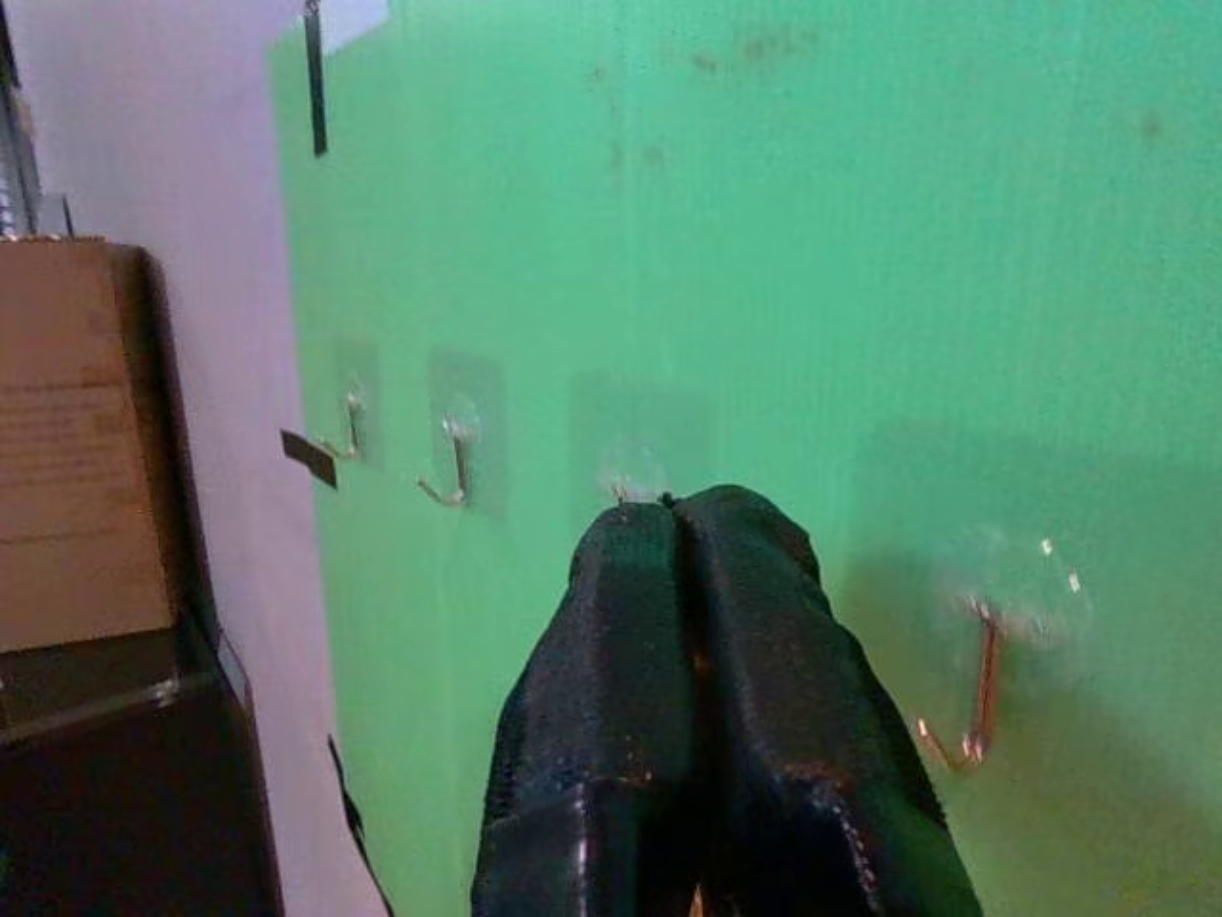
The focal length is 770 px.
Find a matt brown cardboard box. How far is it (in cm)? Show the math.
Location: (90, 501)
Edges: (92, 241), (92, 637)
Size in pixels = 637 - 241 = 396 px
Actual size ≈ 41.9 cm
Distance = focal length * actual size / size in pixels = 770 * 41.9 / 396 = 81.5 cm
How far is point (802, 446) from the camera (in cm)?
13.7
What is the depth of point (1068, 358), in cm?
10.0
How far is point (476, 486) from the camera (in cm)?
24.8
